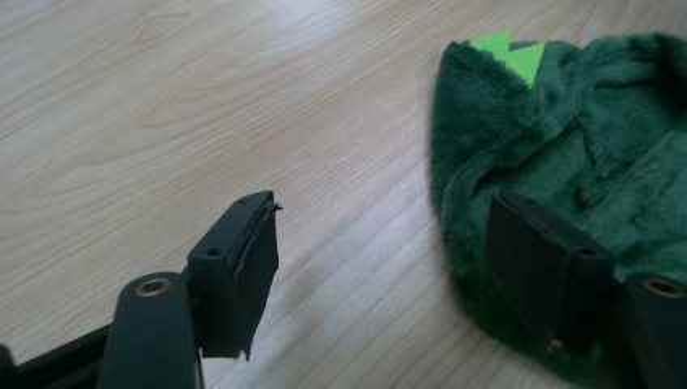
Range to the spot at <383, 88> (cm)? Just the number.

17.2

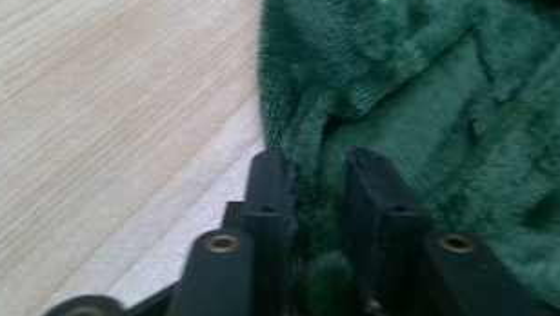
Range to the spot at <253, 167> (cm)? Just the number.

8.7

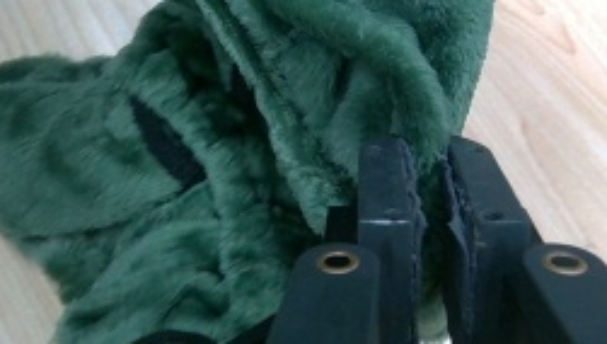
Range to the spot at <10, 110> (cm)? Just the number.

18.1

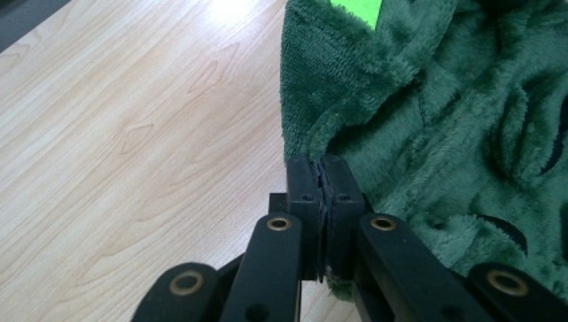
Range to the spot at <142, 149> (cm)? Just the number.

21.8

